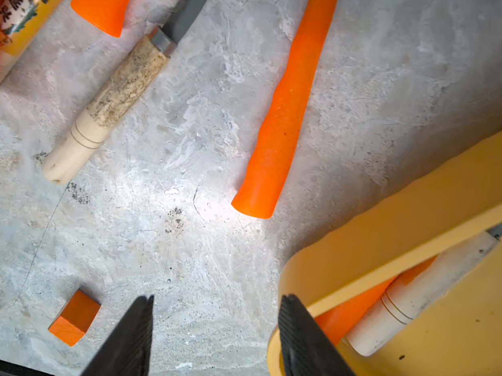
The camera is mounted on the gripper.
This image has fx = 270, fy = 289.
Input: is the small orange cube left of the jaws
(yes/no)
Output: yes
Input: wrist cam: the small orange cube above or below the jaws' center line, how far
Output: down by 15.7 centimeters
Input: How far apart are the fingertips and the orange-handled sickle at <256, 199>?
Output: about 10.5 centimeters
Input: What is the depth gap between the gripper fingertips and the small orange cube, along the approach direction only?
Output: about 10.0 centimeters
